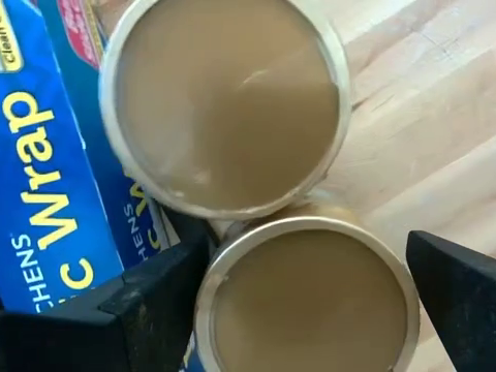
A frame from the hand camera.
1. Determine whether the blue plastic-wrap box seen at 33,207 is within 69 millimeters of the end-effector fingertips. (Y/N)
N
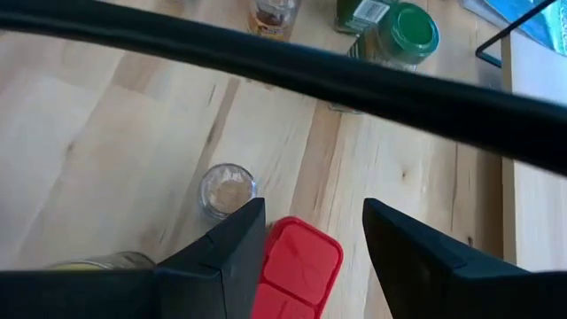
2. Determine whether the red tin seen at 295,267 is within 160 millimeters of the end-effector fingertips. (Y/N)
Y
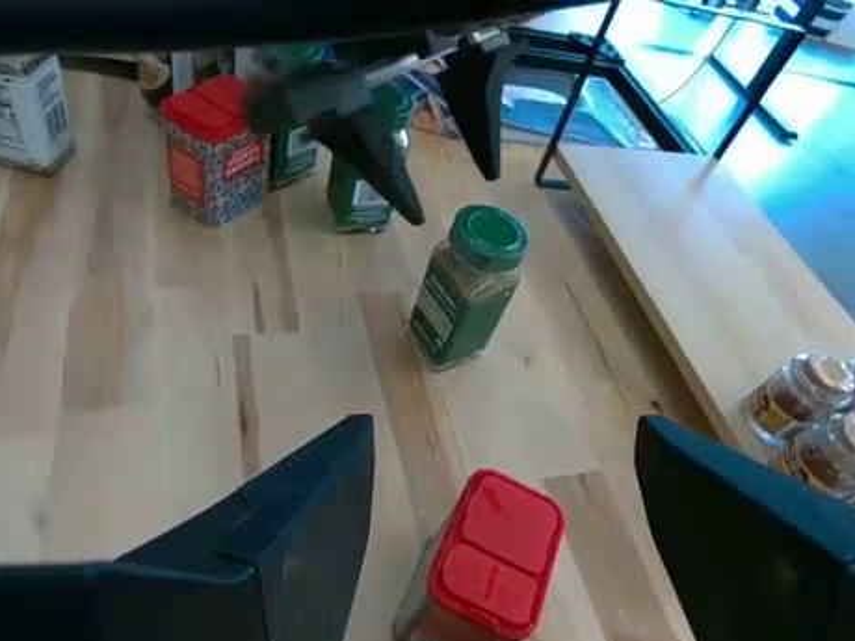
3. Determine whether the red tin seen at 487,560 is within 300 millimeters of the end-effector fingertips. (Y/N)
Y
